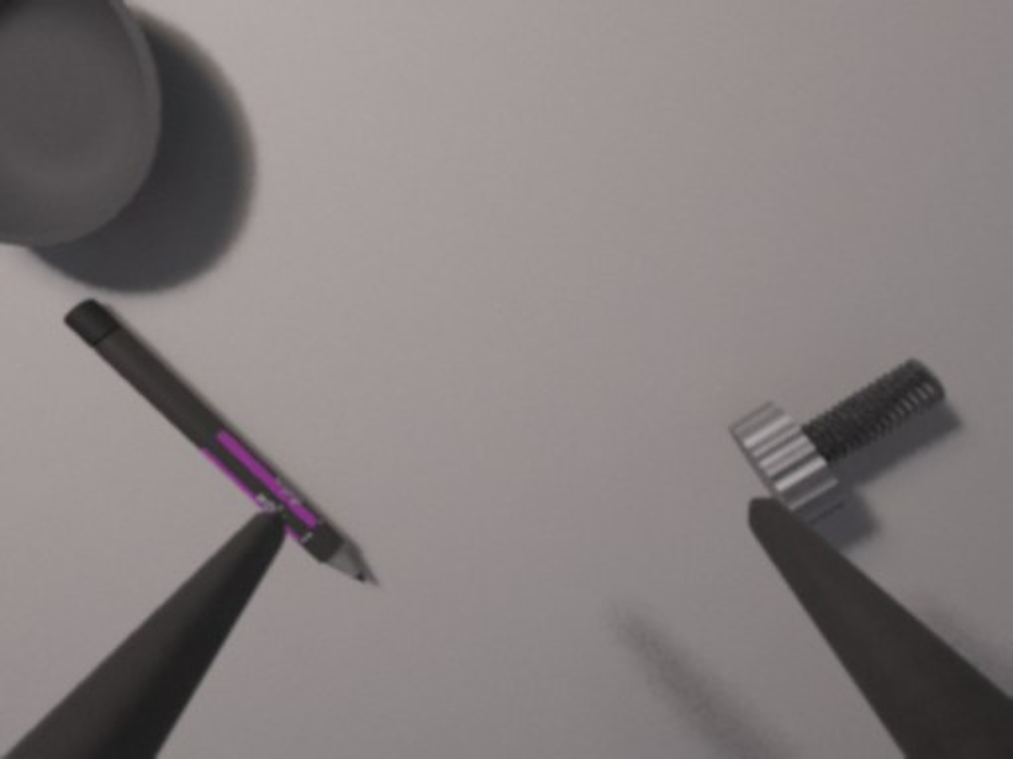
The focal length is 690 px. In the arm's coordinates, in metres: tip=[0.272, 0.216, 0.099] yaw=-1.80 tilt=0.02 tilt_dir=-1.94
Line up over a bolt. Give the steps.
Bolt: pixel (831, 437)
Going straight down, the gripper lands at: (505, 364)
Offset right in the image: about 0.097 m
Offset up in the image: about -0.019 m
Image right, in the arm's axes = (cos(yaw), sin(yaw)) = (cos(-1.80), sin(-1.80)) = (-0.227, -0.974)
Image up, in the arm's axes = (-sin(yaw), cos(yaw)) = (0.974, -0.227)
Move = offset right * image right + offset up * image up = 0.097 * (-0.227, -0.974) + (-0.019) * (0.974, -0.227) = (-0.041, -0.090) m
Goal = tip + move = (0.272, 0.216) + (-0.041, -0.090) = (0.231, 0.126) m
Length of the move = sqrt((-0.041)^2 + (-0.090)^2) = 0.099 m
Lined up before the move (within 0.02 m)? 0.099 >= 0.02, so no
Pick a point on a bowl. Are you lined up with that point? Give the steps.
Bowl: pixel (72, 117)
Going straight down, the gripper lands at: (505, 364)
Offset right in the image: about -0.122 m
Offset up in the image: about 0.077 m
Image right, in the arm's axes = (cos(yaw), sin(yaw)) = (cos(-1.80), sin(-1.80)) = (-0.227, -0.974)
Image up, in the arm's axes = (-sin(yaw), cos(yaw)) = (0.974, -0.227)
Move = offset right * image right + offset up * image up = -0.122 * (-0.227, -0.974) + 0.077 * (0.974, -0.227) = (0.103, 0.101) m
Goal = tip + move = (0.272, 0.216) + (0.103, 0.101) = (0.375, 0.317) m
Length of the move = sqrt(0.103^2 + 0.101^2) = 0.144 m
Lined up (within 0.02 m)? 0.144 >= 0.02, so no
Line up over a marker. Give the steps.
Marker: pixel (208, 433)
Going straight down, the gripper lands at: (505, 364)
Offset right in the image: about -0.095 m
Offset up in the image: about -0.017 m
Image right, in the arm's axes = (cos(yaw), sin(yaw)) = (cos(-1.80), sin(-1.80)) = (-0.227, -0.974)
Image up, in the arm's axes = (-sin(yaw), cos(yaw)) = (0.974, -0.227)
Move = offset right * image right + offset up * image up = -0.095 * (-0.227, -0.974) + (-0.017) * (0.974, -0.227) = (0.005, 0.096) m
Goal = tip + move = (0.272, 0.216) + (0.005, 0.096) = (0.277, 0.312) m
Length of the move = sqrt(0.005^2 + 0.096^2) = 0.096 m
Lined up before the move (within 0.02 m)? 0.096 >= 0.02, so no
